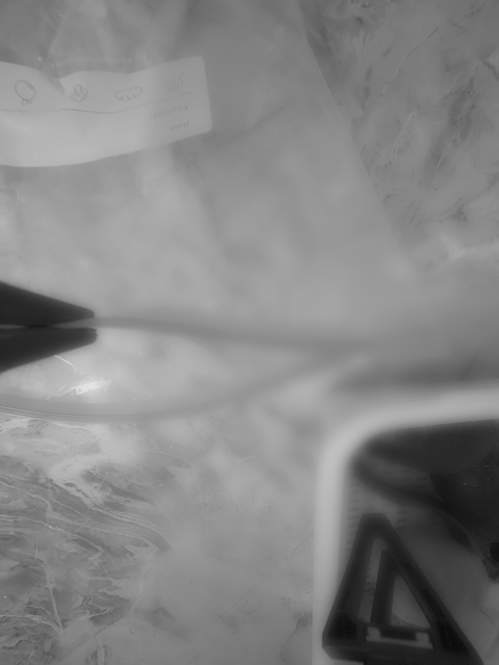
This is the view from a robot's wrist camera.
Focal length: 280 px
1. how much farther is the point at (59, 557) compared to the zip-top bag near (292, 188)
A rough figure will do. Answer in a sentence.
Measured from the camera, the point at (59, 557) sits behind the zip-top bag near (292, 188) by 53 mm.
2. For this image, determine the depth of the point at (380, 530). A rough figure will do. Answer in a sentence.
The camera is separated from the point at (380, 530) by 198 mm.
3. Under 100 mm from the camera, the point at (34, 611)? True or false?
false
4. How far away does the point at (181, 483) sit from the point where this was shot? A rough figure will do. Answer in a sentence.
Relative to the camera, the point at (181, 483) sits at a depth of 265 mm.
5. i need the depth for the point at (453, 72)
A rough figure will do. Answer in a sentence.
As far as I can tell, the point at (453, 72) is 210 mm from the camera.
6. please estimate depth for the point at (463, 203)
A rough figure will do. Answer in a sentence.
The range from the camera to the point at (463, 203) is 234 mm.
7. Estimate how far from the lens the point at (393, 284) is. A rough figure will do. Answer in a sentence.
The range from the camera to the point at (393, 284) is 244 mm.
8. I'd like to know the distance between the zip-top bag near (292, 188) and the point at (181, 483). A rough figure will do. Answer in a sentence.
The actual distance between the zip-top bag near (292, 188) and the point at (181, 483) is close to 274 mm.
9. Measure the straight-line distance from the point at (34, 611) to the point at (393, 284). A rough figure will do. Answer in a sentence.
The direct distance between the point at (34, 611) and the point at (393, 284) works out to 450 mm.
